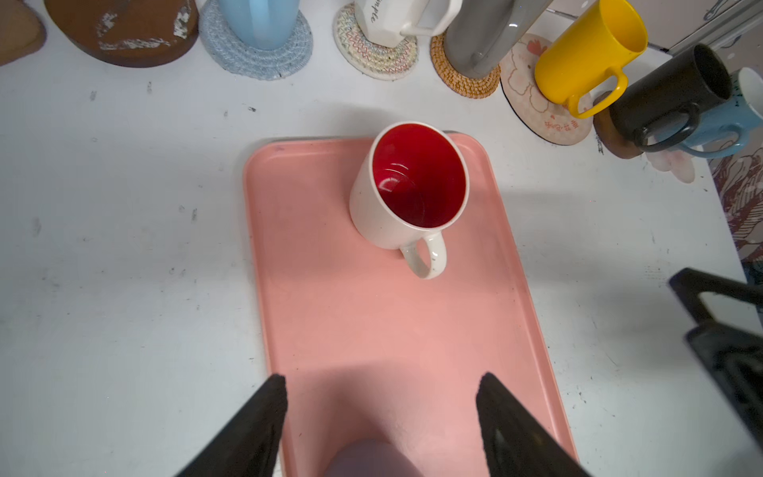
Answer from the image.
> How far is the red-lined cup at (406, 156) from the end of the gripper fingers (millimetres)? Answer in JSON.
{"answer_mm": 193}
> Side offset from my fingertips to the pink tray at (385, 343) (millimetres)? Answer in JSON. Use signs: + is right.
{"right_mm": 8}
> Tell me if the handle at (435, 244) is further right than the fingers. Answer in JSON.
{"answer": true}
